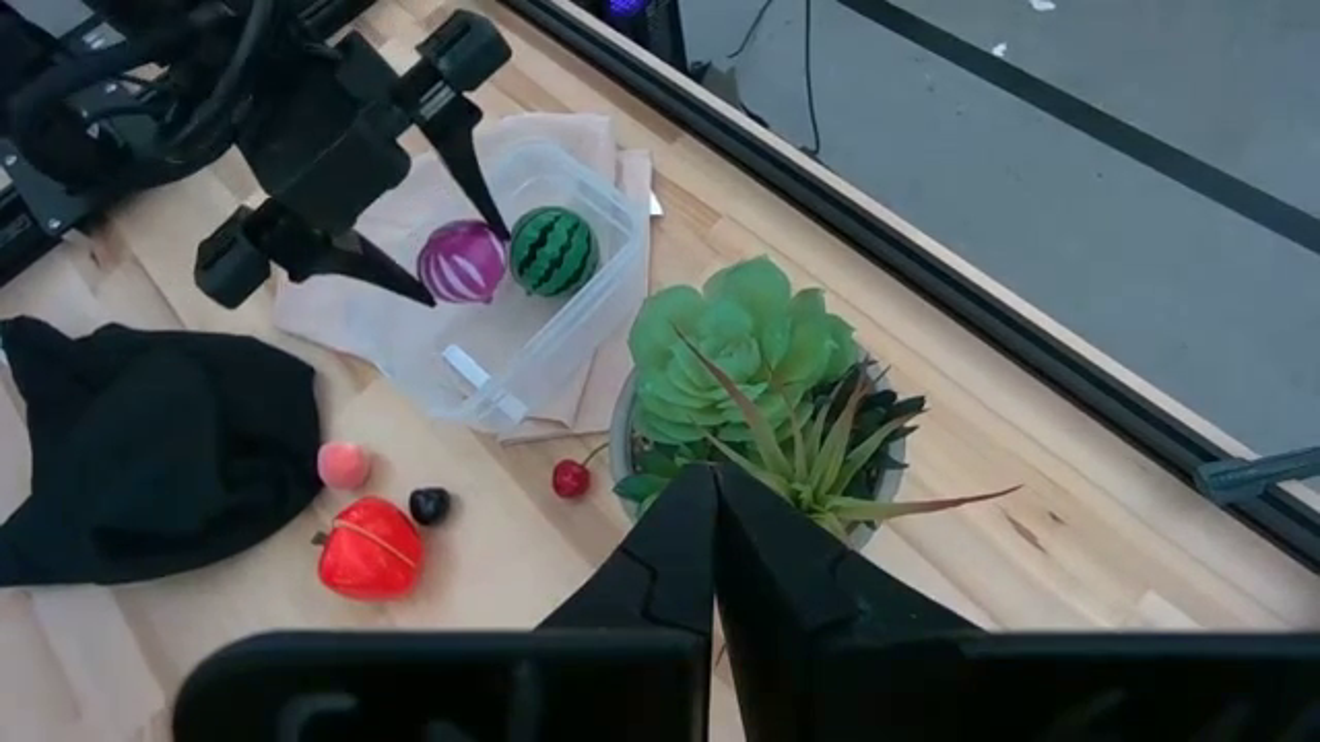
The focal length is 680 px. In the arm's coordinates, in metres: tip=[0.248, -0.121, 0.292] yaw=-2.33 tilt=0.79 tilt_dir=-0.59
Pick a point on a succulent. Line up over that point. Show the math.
Succulent: at (764, 328)
Where the gripper would land: (767, 625)
Offset right in the picture ≈ 0.010 m
Offset up in the picture ≈ 0.107 m
Picture right, in the arm's axes = (cos(yaw), sin(yaw)) = (cos(-2.33), sin(-2.33)) = (-0.688, -0.725)
Picture up, in the arm's axes = (-sin(yaw), cos(yaw)) = (0.725, -0.688)
Move = offset right × picture right + offset up × picture up = 0.010 × (-0.688, -0.725) + 0.107 × (0.725, -0.688) = (0.071, -0.081) m
Goal = tip + move = (0.248, -0.121) + (0.071, -0.081) = (0.319, -0.202) m
Distance to move = √(0.071² + (-0.081)²) = 0.108 m
Lined up already (within 0.02 m)? 0.108 ≥ 0.02, so no
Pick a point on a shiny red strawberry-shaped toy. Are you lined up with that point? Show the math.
Shiny red strawberry-shaped toy: at (368, 569)
Where the gripper would land: (767, 625)
Offset right in the picture ≈ -0.220 m
Offset up in the picture ≈ 0.028 m
Picture right, in the arm's axes = (cos(yaw), sin(yaw)) = (cos(-2.33), sin(-2.33)) = (-0.688, -0.725)
Picture up, in the arm's axes = (-sin(yaw), cos(yaw)) = (0.725, -0.688)
Move = offset right × picture right + offset up × picture up = -0.220 × (-0.688, -0.725) + 0.028 × (0.725, -0.688) = (0.172, 0.140) m
Goal = tip + move = (0.248, -0.121) + (0.172, 0.140) = (0.420, 0.019) m
Distance to move = √(0.172² + 0.140²) = 0.222 m
Lined up (within 0.02 m)? 0.222 ≥ 0.02, so no
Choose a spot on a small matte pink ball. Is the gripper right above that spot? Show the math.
Small matte pink ball: at (341, 456)
Where the gripper would land: (767, 625)
Offset right in the picture ≈ -0.263 m
Offset up in the picture ≈ 0.102 m
Picture right, in the arm's axes = (cos(yaw), sin(yaw)) = (cos(-2.33), sin(-2.33)) = (-0.688, -0.725)
Picture up, in the arm's axes = (-sin(yaw), cos(yaw)) = (0.725, -0.688)
Move = offset right × picture right + offset up × picture up = -0.263 × (-0.688, -0.725) + 0.102 × (0.725, -0.688) = (0.255, 0.120) m
Goal = tip + move = (0.248, -0.121) + (0.255, 0.120) = (0.503, -0.001) m
Distance to move = √(0.255² + 0.120²) = 0.282 m
Lined up (within 0.02 m)? 0.282 ≥ 0.02, so no
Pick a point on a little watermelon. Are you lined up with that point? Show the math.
Little watermelon: at (551, 250)
Where the gripper would land: (767, 625)
Offset right in the picture ≈ -0.119 m
Offset up in the picture ≈ 0.223 m
Picture right, in the arm's axes = (cos(yaw), sin(yaw)) = (cos(-2.33), sin(-2.33)) = (-0.688, -0.725)
Picture up, in the arm's axes = (-sin(yaw), cos(yaw)) = (0.725, -0.688)
Move = offset right × picture right + offset up × picture up = -0.119 × (-0.688, -0.725) + 0.223 × (0.725, -0.688) = (0.244, -0.067) m
Goal = tip + move = (0.248, -0.121) + (0.244, -0.067) = (0.492, -0.188) m
Distance to move = √(0.244² + (-0.067)²) = 0.253 m
Lined up (within 0.02 m)? 0.253 ≥ 0.02, so no
